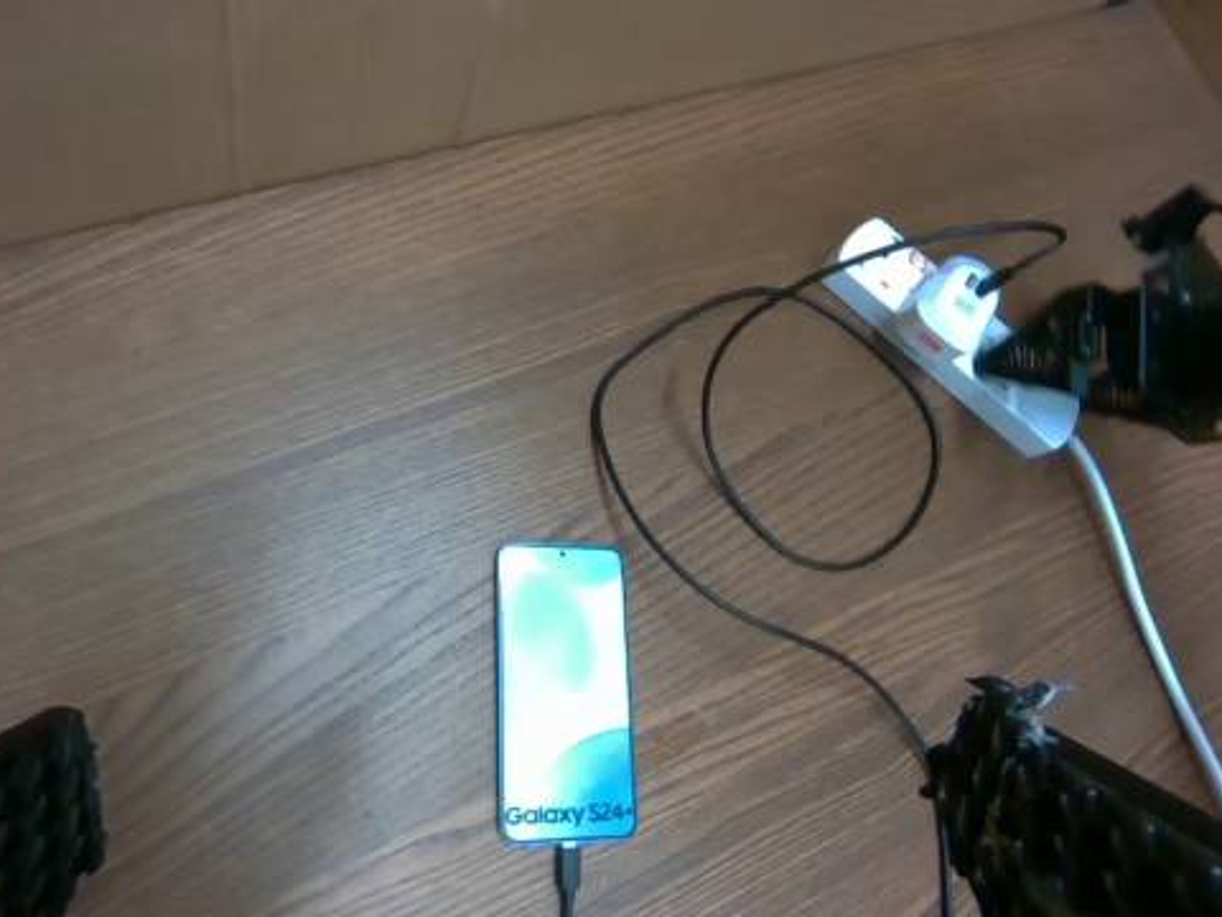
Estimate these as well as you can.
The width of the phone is 7 centimeters.
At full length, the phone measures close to 16 centimeters.
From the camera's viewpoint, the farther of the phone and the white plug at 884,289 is the white plug.
